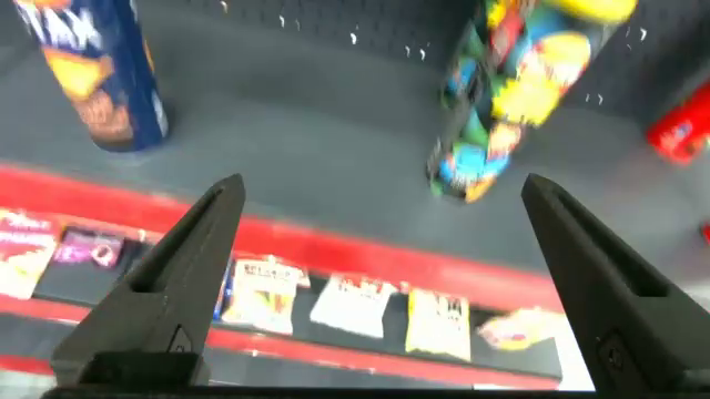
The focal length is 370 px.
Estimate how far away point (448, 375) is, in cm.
72.1
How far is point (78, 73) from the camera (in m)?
0.248
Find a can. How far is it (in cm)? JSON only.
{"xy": [84, 31], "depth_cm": 22.7}
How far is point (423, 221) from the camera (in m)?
0.340
